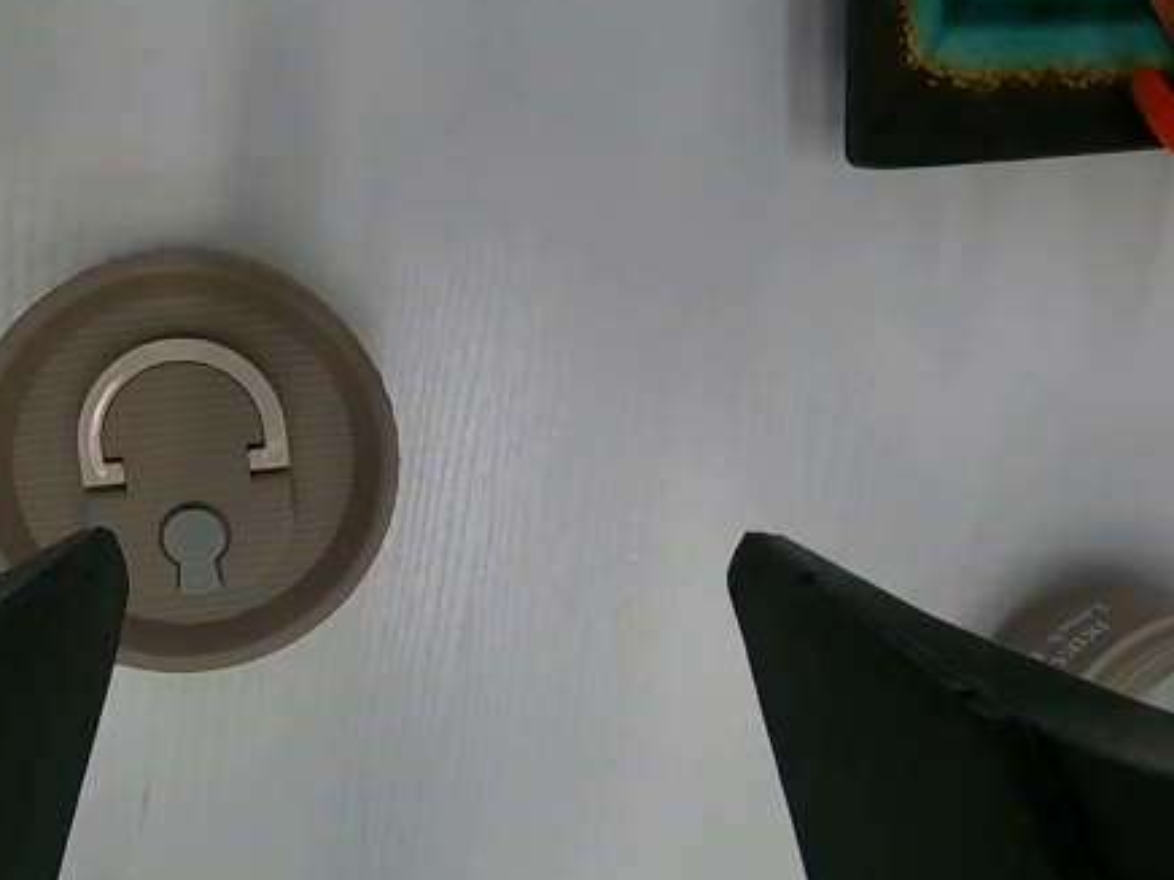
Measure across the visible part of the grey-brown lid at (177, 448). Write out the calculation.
True size ≈ 11.4 cm
Opposite edges: (13, 328), (356, 580)
Size in the image = √((356 - 13)² + (580 - 328)²) = 426 px
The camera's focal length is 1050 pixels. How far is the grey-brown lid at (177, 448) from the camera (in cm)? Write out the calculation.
Depth = focal length · true size / size in the image = 1050 · 11.4 / 426 = 28.1 cm
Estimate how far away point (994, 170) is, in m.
0.332
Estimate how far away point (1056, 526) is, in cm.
35.8
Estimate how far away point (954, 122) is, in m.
0.303
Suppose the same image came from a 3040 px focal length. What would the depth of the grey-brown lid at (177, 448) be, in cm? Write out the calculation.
Depth = focal length · true size / size in the image = 3040 · 11.4 / 426 = 81.4 cm
